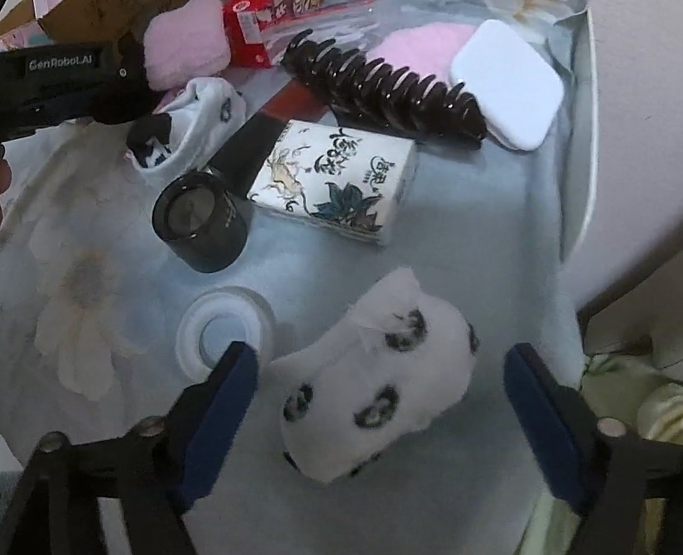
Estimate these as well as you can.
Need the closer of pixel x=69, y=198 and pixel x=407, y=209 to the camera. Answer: pixel x=407, y=209
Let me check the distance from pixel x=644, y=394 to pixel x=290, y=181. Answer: around 0.437 m
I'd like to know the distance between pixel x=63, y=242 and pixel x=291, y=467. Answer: around 0.194 m
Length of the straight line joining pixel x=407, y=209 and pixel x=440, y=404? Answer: around 0.091 m
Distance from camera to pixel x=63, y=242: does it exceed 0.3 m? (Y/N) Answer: N
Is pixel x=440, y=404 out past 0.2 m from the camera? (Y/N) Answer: N
